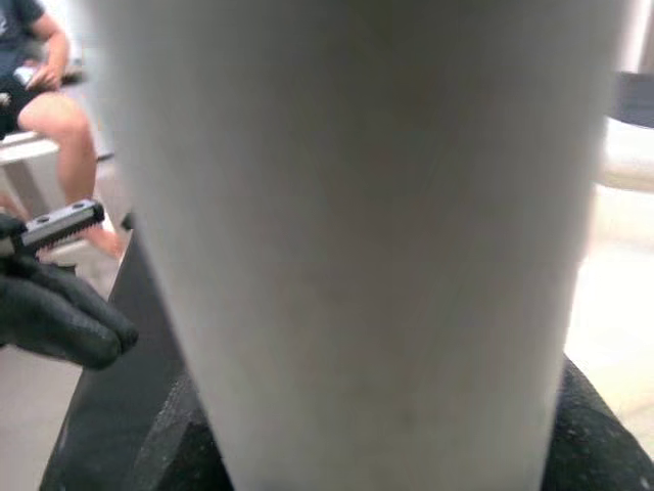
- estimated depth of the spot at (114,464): 0.188 meters
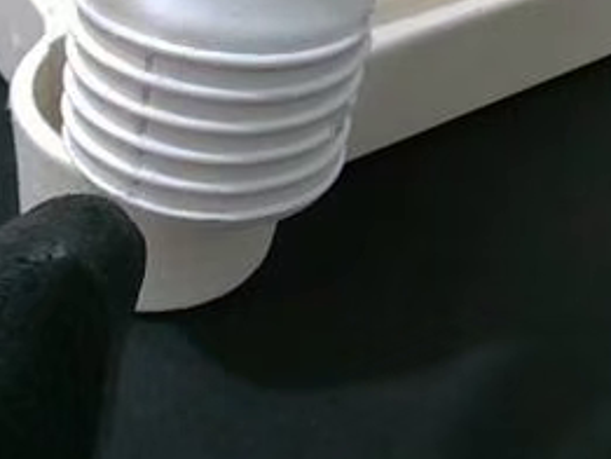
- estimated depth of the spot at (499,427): 0.183 meters
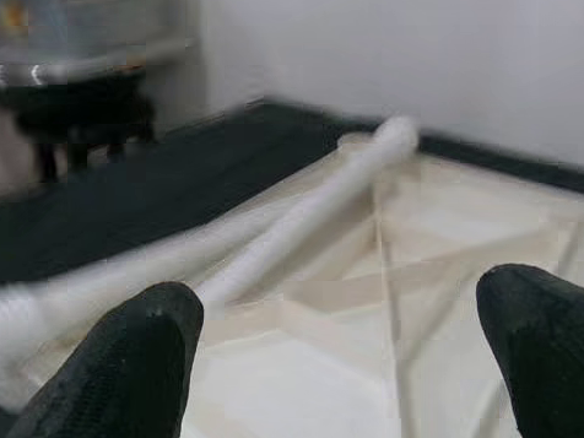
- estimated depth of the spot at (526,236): 0.447 meters
